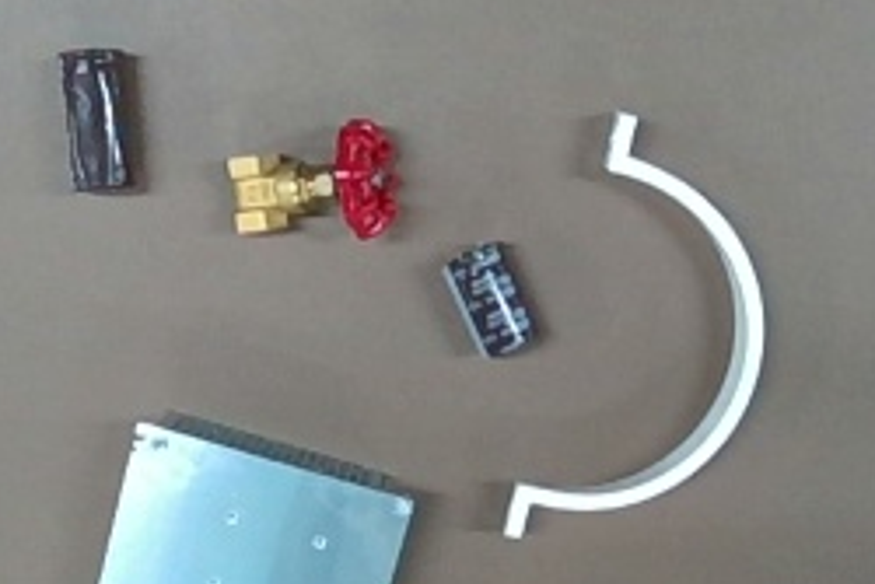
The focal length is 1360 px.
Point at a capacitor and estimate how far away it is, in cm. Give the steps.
Pixel: (484, 298)
Endpoints: (471, 250), (512, 354)
Size in the image = sqrt((512 - 471)^2 + (354 - 250)^2) = 112 px
Physical size ≈ 5.0 cm
Depth = focal length * physical size / size in the image = 1360 * 5.0 / 112 = 60.7 cm
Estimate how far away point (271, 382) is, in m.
0.645
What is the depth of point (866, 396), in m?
0.633
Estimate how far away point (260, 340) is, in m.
0.641
